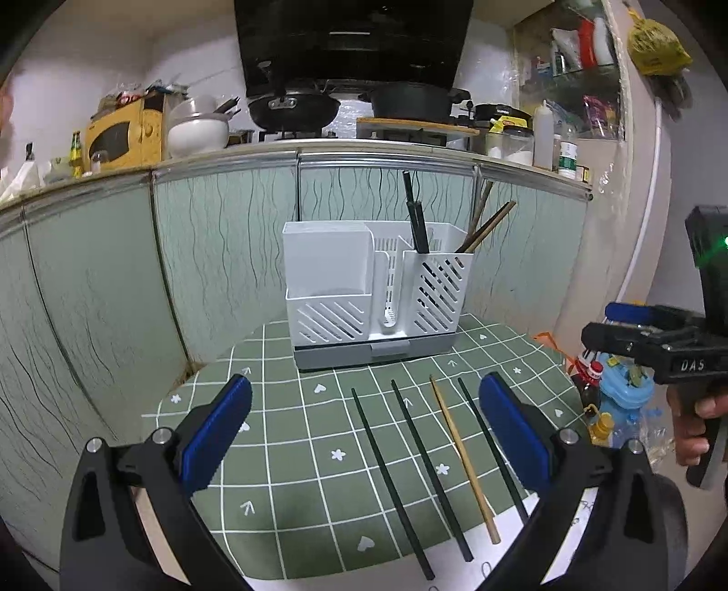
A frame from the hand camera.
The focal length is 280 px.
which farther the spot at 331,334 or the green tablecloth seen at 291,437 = the spot at 331,334
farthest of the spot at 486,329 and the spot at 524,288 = the spot at 524,288
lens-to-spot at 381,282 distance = 34 cm
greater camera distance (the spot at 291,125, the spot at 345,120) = the spot at 345,120
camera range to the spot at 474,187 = 64 cm
